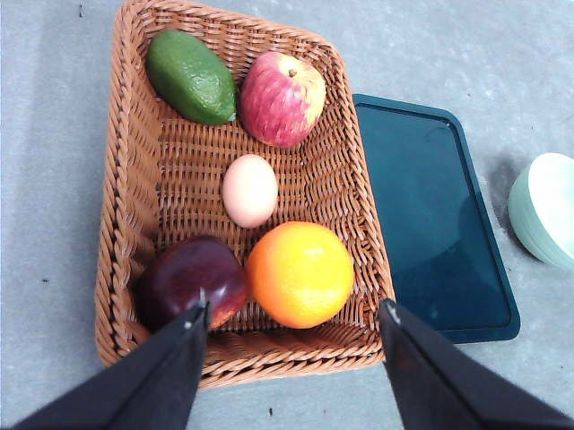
Q1. Would the red-yellow apple at (x=282, y=99) make it through a 20 cm-wide passage?
[1] No [2] Yes
A1. 2

Q2. Can you estimate how wide the egg at (x=249, y=190) actually is?
[1] 4.2 cm [2] 2.0 cm
A2. 1

Q3. need width of the avocado at (x=190, y=78)
[1] 5.4 cm [2] 14.9 cm [3] 8.9 cm [4] 24.8 cm
A3. 1

Q4. what is distance between the avocado at (x=190, y=78) and the egg at (x=249, y=190)
[1] 9.9 cm [2] 15.4 cm [3] 6.3 cm
A4. 1

Q5. Which is further off, the dark red fruit at (x=190, y=280) or the egg at (x=249, y=190)?
[1] the egg [2] the dark red fruit
A5. 1

